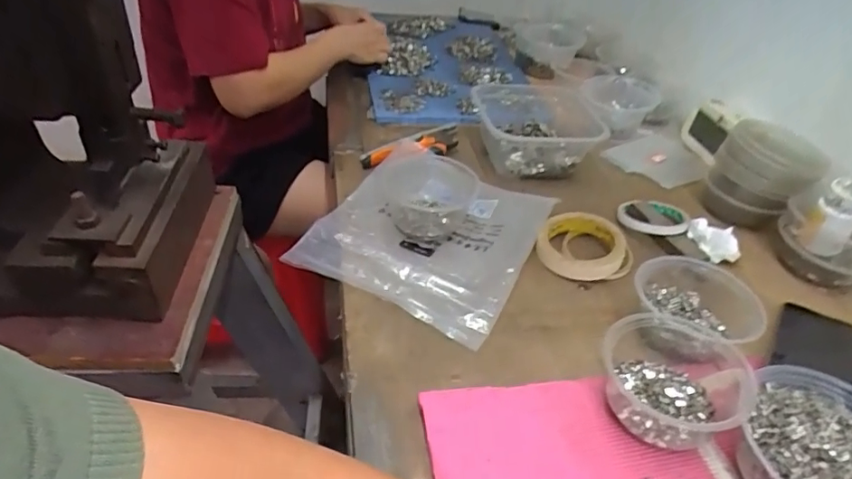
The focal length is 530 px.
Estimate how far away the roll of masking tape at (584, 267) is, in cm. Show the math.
Opposite edges: (535, 248), (629, 248)
Actual size ~ 11.1 cm
Apparent size = 629 - 535 = 94 px
Distance = focal length * actual size / apparent size = 530 * 11.1 / 94 = 62.6 cm
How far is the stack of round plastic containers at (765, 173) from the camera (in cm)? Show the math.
Opposite edges: (790, 130), (731, 224)
Actual size ~ 14.8 cm
Apparent size = sqrt((790 - 731)**2 + (224 - 130)**2) = 111 px
Distance = focal length * actual size / apparent size = 530 * 14.8 / 111 = 70.7 cm
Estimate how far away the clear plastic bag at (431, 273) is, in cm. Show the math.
Opposite edges: (308, 229), (498, 317)
Actual size ~ 24.9 cm
Apparent size = sqrt((498 - 308)**2 + (317 - 229)**2) = 209 px
Distance = focal length * actual size / apparent size = 530 * 24.9 / 209 = 63.1 cm
